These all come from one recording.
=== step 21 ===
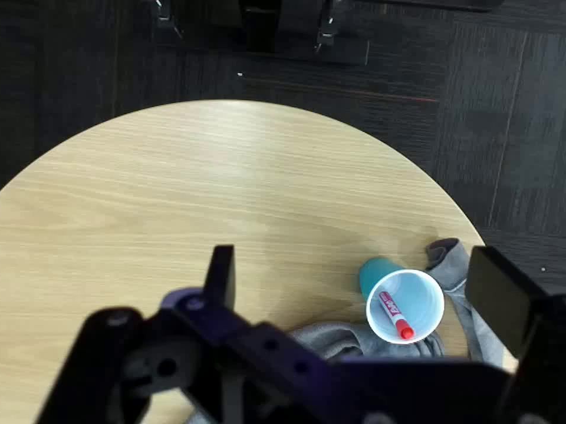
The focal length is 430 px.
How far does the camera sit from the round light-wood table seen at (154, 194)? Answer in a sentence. In camera coordinates, the round light-wood table seen at (154, 194) has a depth of 61.3 cm.
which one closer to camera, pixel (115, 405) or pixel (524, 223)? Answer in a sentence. Of pixel (115, 405) and pixel (524, 223), the lower depth value goes to pixel (115, 405).
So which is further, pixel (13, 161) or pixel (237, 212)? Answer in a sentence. Ranking pixel (13, 161) and pixel (237, 212) by depth, the farther comes out as pixel (13, 161).
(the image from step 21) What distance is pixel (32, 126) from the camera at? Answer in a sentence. The z-distance from the camera to pixel (32, 126) is 133.8 cm.
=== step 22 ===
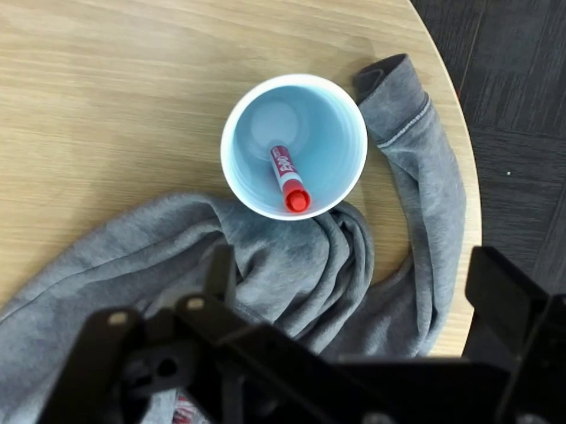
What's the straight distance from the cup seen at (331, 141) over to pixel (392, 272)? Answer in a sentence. The 3D distance between the cup seen at (331, 141) and pixel (392, 272) comes to 18.8 cm.
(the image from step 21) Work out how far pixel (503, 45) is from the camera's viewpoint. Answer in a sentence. From where the picture was taken, pixel (503, 45) is about 139.3 cm away.
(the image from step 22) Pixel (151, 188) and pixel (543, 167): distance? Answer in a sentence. The actual distance between pixel (151, 188) and pixel (543, 167) is close to 131.1 cm.
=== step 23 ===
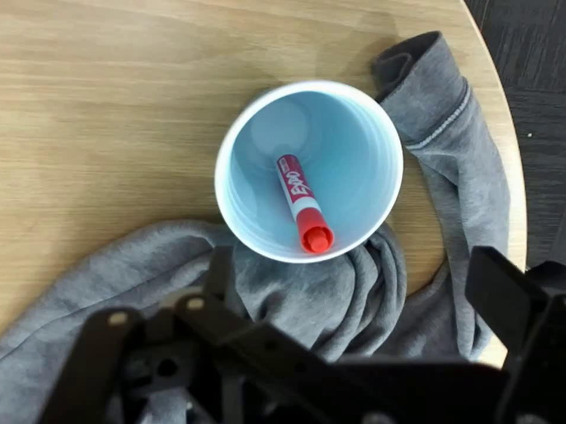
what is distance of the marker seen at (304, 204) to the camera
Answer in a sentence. The distance from the camera to the marker seen at (304, 204) is 25.1 cm.
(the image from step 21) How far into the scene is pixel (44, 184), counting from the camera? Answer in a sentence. Pixel (44, 184) sits 59.7 cm from the camera.
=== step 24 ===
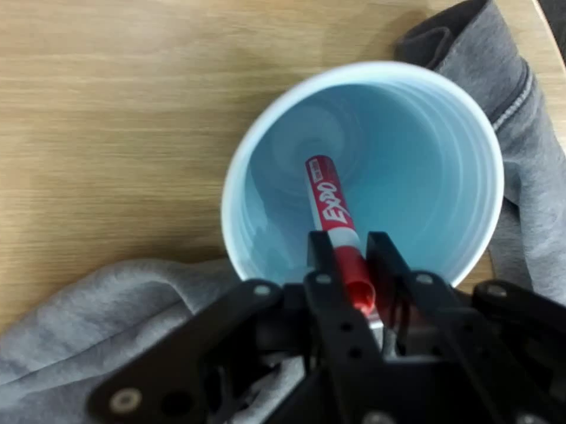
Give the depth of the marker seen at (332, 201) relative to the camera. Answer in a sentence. The z-distance from the camera to the marker seen at (332, 201) is 18.9 cm.
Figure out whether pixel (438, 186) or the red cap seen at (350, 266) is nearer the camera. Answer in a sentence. Comparing the red cap seen at (350, 266) with pixel (438, 186), the nearer to the camera is the red cap seen at (350, 266).
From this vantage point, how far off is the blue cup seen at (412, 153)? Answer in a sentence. The blue cup seen at (412, 153) is at a depth of 20.3 cm.
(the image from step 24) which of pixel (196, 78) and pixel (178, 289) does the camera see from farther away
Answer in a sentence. Between pixel (196, 78) and pixel (178, 289), the more distant from the lens is pixel (196, 78).
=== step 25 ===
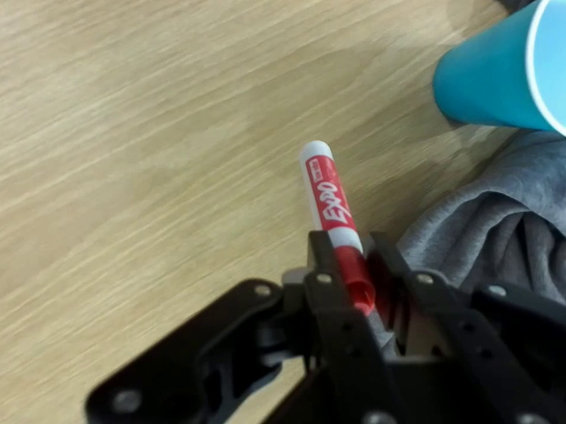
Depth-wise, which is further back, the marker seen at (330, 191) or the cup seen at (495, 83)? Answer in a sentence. Looking at the marker seen at (330, 191) and the cup seen at (495, 83), the one further back is the cup.
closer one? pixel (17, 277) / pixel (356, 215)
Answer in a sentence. Between pixel (17, 277) and pixel (356, 215), the one that comes first in depth is pixel (17, 277).
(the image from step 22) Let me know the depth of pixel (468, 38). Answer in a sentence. The scene depth at pixel (468, 38) is 117.3 cm.
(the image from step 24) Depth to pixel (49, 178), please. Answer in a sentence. The camera sees pixel (49, 178) at a depth of 24.7 cm.
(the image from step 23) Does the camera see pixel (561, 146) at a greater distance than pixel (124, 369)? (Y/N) Y
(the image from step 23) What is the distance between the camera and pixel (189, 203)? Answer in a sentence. The distance between the lens and pixel (189, 203) is 34.1 cm.
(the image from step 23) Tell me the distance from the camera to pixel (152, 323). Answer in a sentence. The distance between the lens and pixel (152, 323) is 11.3 cm.
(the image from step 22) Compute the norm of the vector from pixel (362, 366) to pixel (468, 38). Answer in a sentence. The direct distance between pixel (362, 366) and pixel (468, 38) works out to 127.9 cm.
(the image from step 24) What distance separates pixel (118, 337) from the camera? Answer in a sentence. The photo places pixel (118, 337) at a depth of 23.9 cm.
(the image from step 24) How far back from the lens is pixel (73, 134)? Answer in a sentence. Pixel (73, 134) has a depth from the camera of 24.0 cm.
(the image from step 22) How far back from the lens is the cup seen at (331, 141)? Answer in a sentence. Measured from the camera, the cup seen at (331, 141) is 34.2 cm away.
